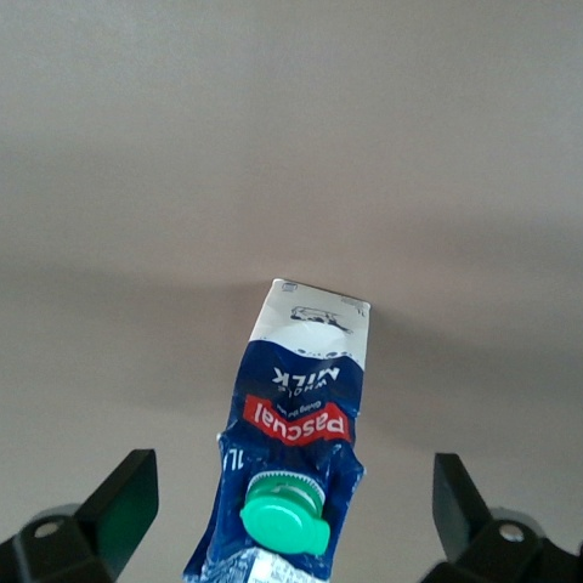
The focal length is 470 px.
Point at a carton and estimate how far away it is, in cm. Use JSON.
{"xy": [299, 401], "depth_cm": 22.1}
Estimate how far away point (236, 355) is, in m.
0.38
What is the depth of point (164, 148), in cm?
32.5
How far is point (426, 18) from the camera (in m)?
0.29
